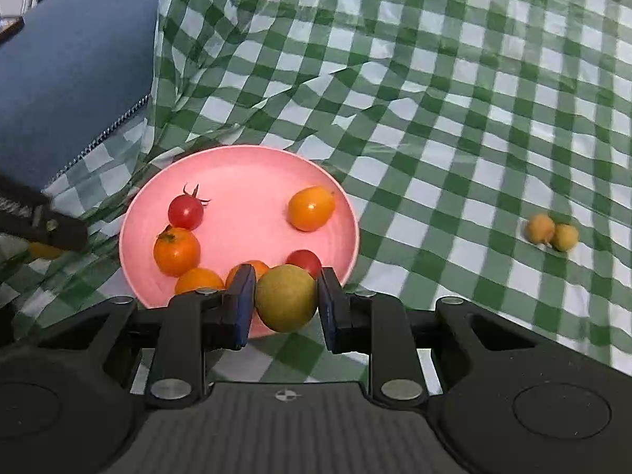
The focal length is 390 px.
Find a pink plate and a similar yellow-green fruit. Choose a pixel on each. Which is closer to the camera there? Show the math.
Pink plate: at (239, 173), depth ≈ 37.8 cm
Similar yellow-green fruit: at (285, 298), depth ≈ 12.8 cm
Depths: 12.8 < 37.8
Closer to the camera: similar yellow-green fruit
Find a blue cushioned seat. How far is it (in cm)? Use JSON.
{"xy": [72, 53], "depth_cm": 33.1}
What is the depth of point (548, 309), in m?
0.274
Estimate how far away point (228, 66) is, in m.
0.505
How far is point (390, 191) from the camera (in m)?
0.380
